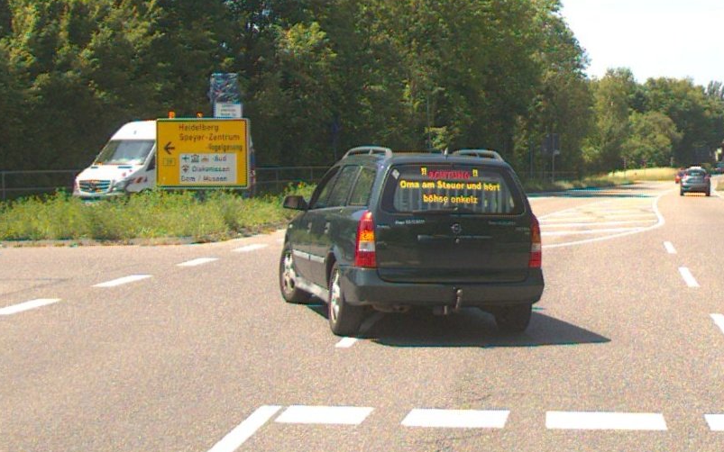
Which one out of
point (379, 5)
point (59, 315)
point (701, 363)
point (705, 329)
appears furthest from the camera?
point (379, 5)

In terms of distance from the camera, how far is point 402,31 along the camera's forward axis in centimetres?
7771

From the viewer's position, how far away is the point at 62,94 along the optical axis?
46443mm

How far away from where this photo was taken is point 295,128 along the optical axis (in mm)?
61205

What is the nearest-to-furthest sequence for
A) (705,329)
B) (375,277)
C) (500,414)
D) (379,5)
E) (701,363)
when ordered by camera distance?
(500,414)
(701,363)
(375,277)
(705,329)
(379,5)

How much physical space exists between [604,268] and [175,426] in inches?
456

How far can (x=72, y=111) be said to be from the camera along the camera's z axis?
1884 inches

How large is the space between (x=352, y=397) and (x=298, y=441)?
4.40ft

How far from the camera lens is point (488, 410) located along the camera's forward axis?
871 centimetres

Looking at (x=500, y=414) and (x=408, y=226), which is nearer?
(x=500, y=414)

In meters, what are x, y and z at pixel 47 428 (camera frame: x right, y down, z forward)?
(-1.67, 1.03, 8.20)

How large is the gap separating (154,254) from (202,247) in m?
1.64

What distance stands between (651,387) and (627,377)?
0.45 metres

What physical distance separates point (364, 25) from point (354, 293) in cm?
6045

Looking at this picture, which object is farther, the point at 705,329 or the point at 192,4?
the point at 192,4

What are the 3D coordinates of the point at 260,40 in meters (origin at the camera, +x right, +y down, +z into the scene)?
(-4.11, -7.21, 60.14)

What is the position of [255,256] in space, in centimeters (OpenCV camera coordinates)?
(-150, 41, 2120)

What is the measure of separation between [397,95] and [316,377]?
59.0 metres

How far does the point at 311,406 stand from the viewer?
8.79m

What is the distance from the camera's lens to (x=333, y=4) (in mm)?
65007

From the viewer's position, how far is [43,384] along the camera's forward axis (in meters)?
9.80

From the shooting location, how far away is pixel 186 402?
9052 millimetres

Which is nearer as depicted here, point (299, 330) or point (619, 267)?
point (299, 330)
